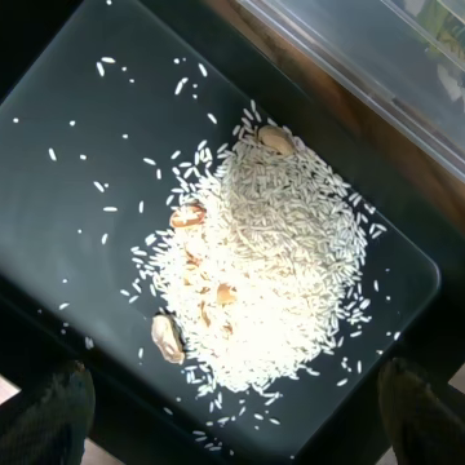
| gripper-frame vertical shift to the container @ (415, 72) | up: 5.3 cm |
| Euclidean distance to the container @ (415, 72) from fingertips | 18.2 cm |
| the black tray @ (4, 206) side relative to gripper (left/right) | left |
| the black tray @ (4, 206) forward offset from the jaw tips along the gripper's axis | 13.2 cm |
